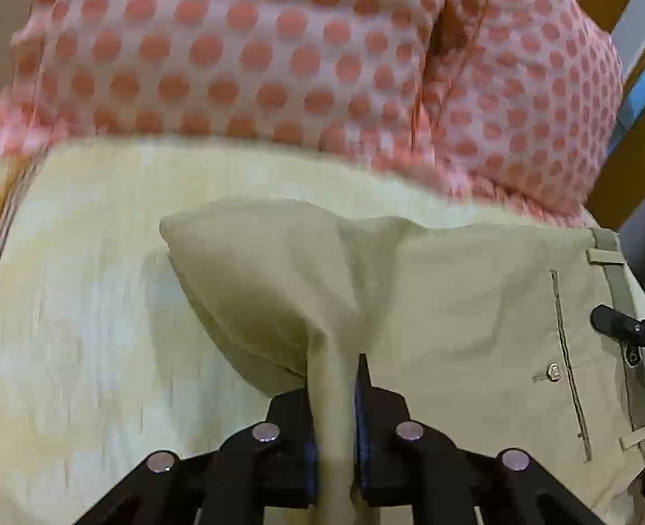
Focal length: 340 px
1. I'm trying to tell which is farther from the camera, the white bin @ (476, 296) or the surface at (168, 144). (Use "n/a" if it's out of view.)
n/a
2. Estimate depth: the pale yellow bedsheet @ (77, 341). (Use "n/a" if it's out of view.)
around 14.8 cm
